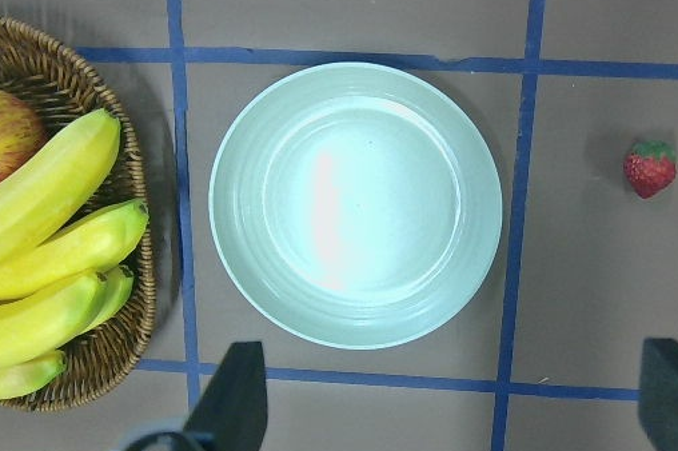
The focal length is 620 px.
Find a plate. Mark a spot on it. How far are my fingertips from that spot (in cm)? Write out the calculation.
Where the fingertips would meet: at (452, 354), depth ≈ 15.9 cm
Plate: at (228, 219), depth ≈ 42.8 cm
Ahead = object depth - fingertip depth = 42.8 - 15.9 = 26.9 cm
Right of the fingertips ≈ -13.3 cm
Down from the fingertips ≈ -2.7 cm
Straight-line distance = √(ahead² + right² + down²) = √(26.9² + (-13.3)² + (-2.7)²) = 30.1 cm
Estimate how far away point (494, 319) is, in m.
0.457
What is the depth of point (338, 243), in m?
0.441
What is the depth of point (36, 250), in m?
0.395
